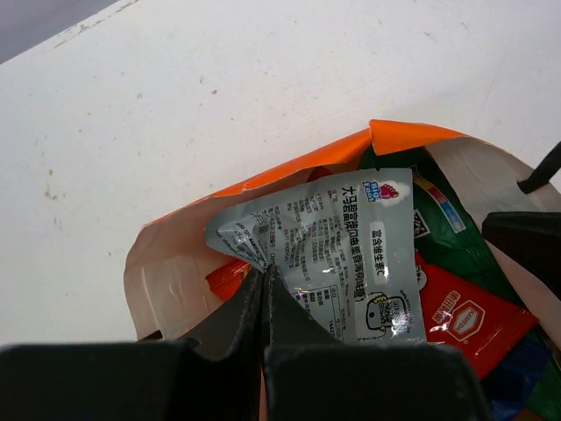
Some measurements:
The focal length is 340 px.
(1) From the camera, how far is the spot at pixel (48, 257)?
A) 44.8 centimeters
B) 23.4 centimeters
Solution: A) 44.8 centimeters
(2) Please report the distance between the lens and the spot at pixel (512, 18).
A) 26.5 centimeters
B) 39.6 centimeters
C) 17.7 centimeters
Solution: B) 39.6 centimeters
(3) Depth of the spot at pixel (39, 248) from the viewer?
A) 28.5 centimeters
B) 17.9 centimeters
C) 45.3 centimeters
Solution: C) 45.3 centimeters
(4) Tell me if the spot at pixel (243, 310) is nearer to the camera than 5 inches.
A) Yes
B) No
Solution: A) Yes
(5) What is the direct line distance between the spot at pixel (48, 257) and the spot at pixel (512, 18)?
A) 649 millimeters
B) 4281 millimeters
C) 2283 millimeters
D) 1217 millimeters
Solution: A) 649 millimeters
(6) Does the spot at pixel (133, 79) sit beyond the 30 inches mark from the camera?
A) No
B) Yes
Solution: A) No
